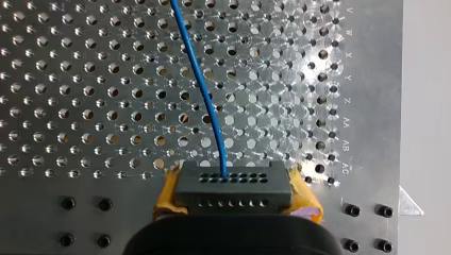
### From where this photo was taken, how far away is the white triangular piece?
30.1 cm

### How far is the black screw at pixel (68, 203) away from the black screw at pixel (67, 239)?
3.0 cm

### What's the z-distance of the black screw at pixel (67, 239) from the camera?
26.8 cm

